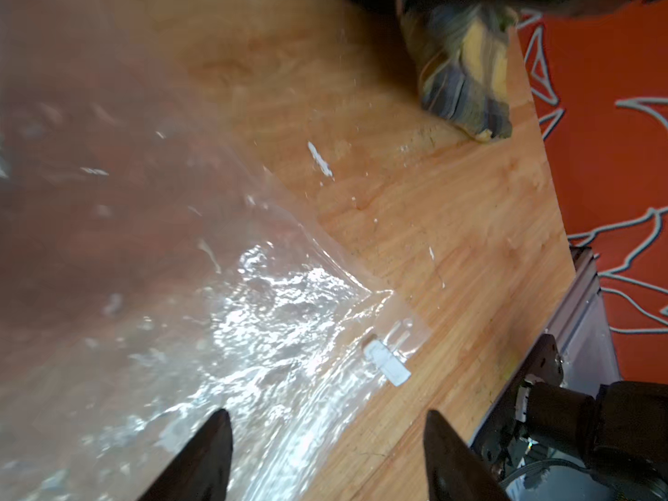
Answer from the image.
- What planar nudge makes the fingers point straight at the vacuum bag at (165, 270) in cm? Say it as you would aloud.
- Left: nine centimetres, up: zero centimetres
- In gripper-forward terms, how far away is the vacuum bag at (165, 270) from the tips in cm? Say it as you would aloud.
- Eight centimetres
